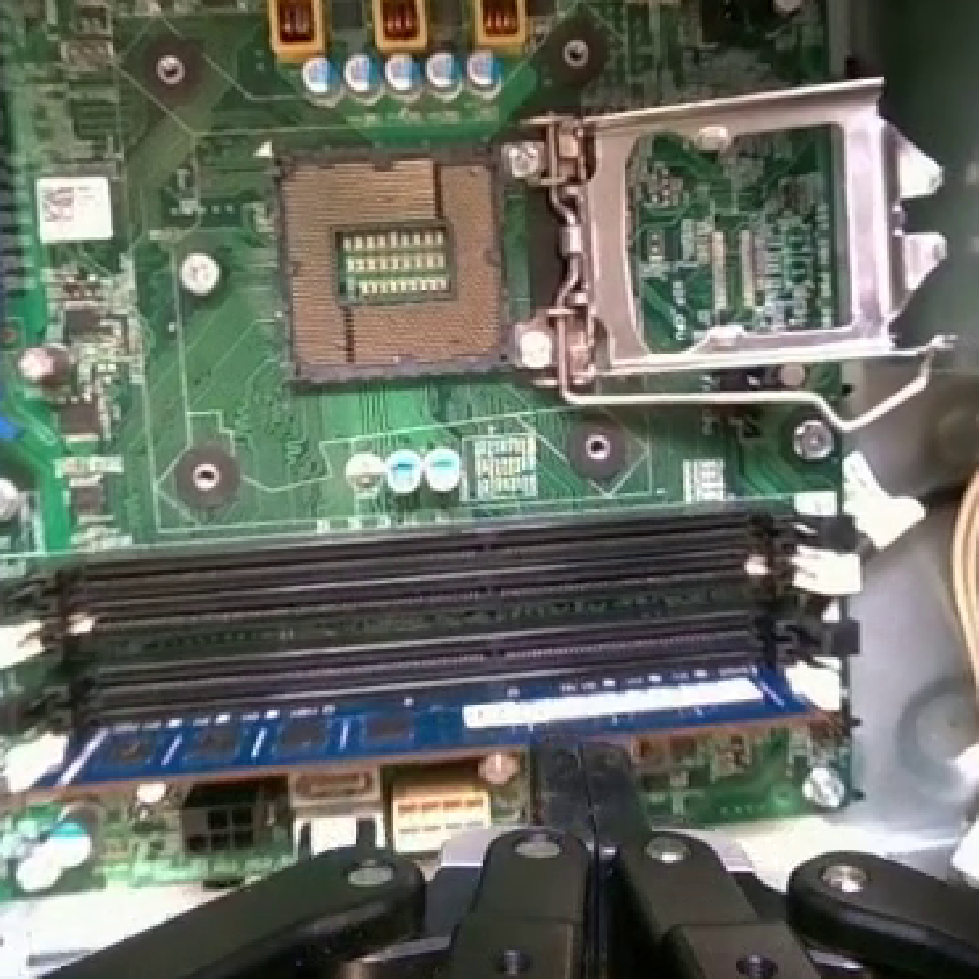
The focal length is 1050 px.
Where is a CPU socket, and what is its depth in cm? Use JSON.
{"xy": [386, 259], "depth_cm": 19.7}
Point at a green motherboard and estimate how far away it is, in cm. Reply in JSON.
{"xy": [228, 397], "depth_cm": 19.8}
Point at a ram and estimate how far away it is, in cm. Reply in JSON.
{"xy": [323, 732], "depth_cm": 18.9}
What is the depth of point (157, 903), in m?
0.21
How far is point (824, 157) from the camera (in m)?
0.20
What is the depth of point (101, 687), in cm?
19.4
